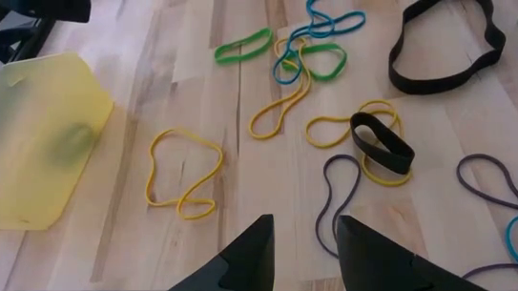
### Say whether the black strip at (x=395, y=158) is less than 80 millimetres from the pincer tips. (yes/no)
No.

